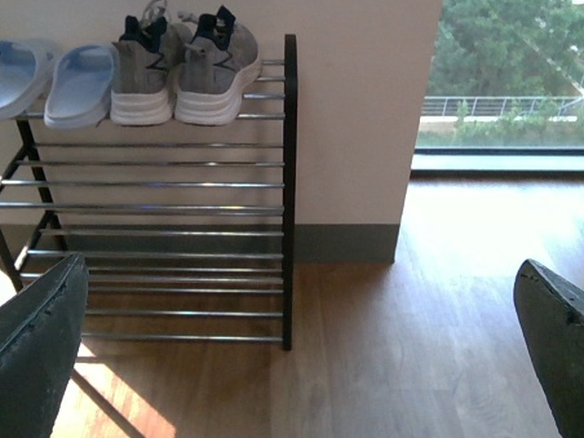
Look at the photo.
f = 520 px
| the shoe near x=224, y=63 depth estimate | 0.661 metres |
